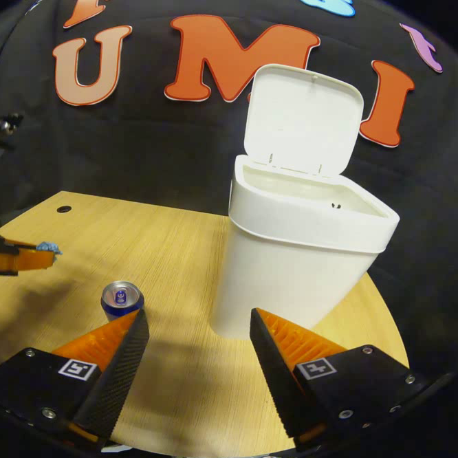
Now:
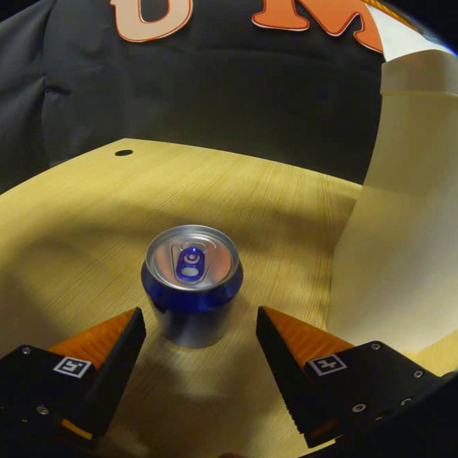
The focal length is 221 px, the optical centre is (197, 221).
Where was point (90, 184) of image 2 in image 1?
[44, 240]
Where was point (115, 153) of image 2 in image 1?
[57, 209]
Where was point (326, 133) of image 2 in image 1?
[221, 186]
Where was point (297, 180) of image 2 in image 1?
[199, 225]
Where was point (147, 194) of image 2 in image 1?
[88, 248]
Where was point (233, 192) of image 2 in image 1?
[149, 243]
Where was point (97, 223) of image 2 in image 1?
[58, 273]
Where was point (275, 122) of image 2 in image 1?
[180, 181]
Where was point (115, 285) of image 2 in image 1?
[82, 314]
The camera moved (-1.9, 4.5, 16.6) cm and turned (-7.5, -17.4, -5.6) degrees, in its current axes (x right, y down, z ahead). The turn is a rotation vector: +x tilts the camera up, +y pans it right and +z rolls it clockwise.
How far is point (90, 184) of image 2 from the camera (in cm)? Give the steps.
Same point in image 1: (44, 240)
Lens distortion: too large to triangulate
Depth by eye ~ 43.2 cm
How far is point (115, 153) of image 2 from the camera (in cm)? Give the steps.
Same point in image 1: (57, 209)
Lens distortion: too large to triangulate
Depth by eye ~ 58.3 cm
